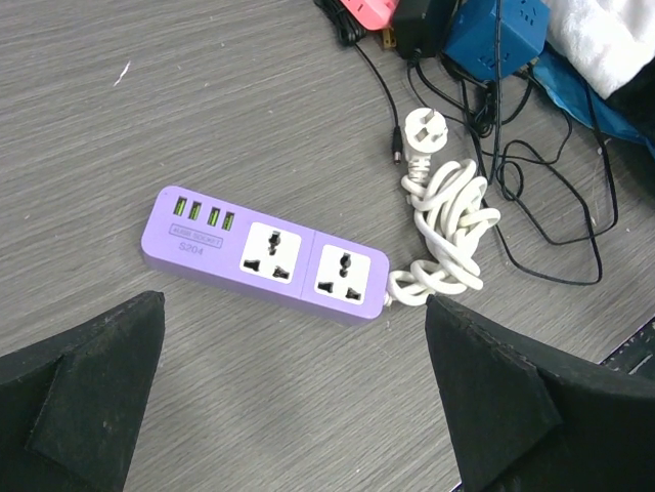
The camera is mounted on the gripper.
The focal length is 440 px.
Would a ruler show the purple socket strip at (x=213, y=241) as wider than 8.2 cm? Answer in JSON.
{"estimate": false}
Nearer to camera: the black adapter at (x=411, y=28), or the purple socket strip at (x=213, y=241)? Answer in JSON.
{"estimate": "purple socket strip"}
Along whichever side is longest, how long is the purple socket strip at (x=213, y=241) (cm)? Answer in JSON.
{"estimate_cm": 15.7}
